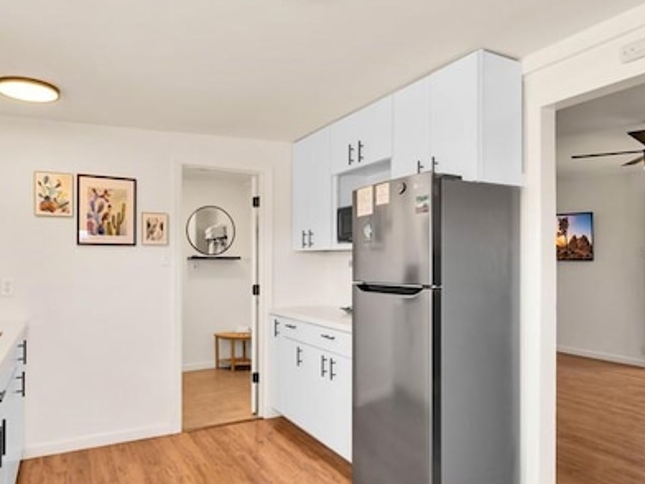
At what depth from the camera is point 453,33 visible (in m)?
2.22

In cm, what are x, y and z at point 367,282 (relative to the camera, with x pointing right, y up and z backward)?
(23, -22, -257)

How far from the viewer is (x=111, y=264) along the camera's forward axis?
11.2 feet

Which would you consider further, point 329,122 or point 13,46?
point 329,122

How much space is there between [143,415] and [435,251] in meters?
2.52

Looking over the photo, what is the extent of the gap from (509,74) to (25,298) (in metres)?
3.17

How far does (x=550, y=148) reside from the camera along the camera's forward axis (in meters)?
2.47

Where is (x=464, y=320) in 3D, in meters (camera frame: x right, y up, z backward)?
(0.65, -0.36, -2.23)

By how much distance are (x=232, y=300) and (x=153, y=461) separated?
3.05 meters

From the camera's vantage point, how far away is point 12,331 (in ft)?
8.36

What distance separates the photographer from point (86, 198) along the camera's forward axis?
3.35 metres

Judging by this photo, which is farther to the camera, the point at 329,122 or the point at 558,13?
the point at 329,122

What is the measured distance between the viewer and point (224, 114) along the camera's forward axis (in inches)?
129

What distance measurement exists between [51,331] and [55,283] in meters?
0.32

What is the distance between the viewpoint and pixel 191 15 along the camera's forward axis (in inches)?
78.9

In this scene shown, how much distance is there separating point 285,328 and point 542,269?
193 centimetres

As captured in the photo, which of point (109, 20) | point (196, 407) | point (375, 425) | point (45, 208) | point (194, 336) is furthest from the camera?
point (194, 336)

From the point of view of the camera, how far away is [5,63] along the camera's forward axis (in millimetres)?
2387

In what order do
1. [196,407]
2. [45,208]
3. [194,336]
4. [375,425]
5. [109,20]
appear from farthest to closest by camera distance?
1. [194,336]
2. [196,407]
3. [45,208]
4. [375,425]
5. [109,20]

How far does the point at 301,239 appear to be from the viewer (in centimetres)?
393

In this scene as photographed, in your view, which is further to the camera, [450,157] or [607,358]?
[607,358]

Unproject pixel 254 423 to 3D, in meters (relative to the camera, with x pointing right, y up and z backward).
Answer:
(-0.55, -1.45, -3.77)

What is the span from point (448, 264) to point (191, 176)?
4.10 meters
